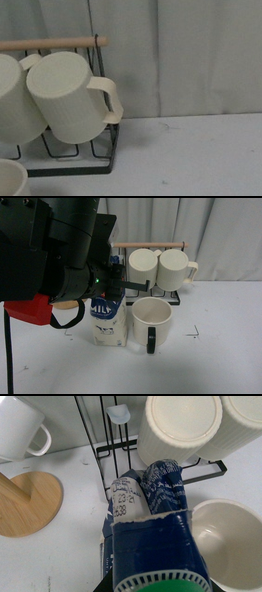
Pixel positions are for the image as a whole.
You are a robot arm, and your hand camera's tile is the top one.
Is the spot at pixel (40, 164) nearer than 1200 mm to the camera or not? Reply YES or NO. YES
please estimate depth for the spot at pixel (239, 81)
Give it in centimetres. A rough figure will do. Roughly 60 cm
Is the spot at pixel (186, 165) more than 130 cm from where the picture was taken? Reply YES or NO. NO
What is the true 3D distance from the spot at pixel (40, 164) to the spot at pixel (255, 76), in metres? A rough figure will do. Roughly 0.36 m
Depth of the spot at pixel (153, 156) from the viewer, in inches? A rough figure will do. Roughly 22 in
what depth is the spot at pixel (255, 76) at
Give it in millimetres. Roughly 591 mm
